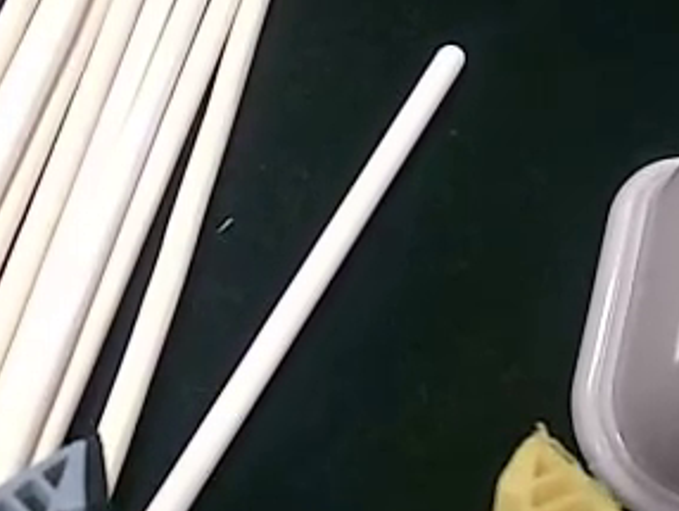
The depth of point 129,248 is 0.18m.
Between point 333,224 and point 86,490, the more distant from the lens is point 333,224.
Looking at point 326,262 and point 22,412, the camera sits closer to point 22,412.
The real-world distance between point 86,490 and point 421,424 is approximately 0.09m.
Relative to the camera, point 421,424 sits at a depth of 0.19m.
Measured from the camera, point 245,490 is 0.18m away.
